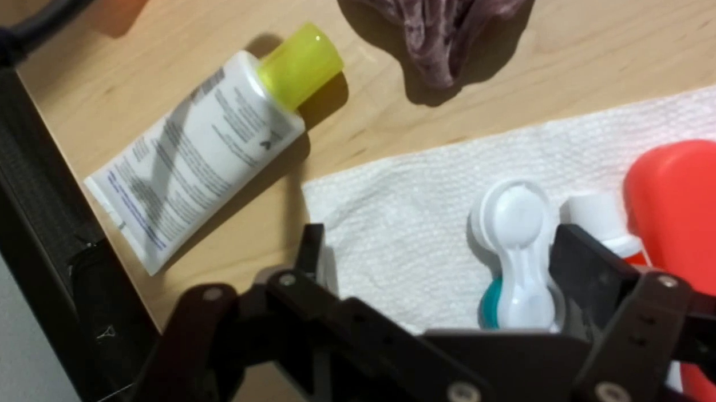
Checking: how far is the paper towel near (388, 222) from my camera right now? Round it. About 18 centimetres.
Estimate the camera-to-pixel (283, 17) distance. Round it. About 18 centimetres.
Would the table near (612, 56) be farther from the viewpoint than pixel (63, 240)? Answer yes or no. No.
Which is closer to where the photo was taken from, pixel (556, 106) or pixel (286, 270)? Pixel (286, 270).
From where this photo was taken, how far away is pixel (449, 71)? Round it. About 16 centimetres.
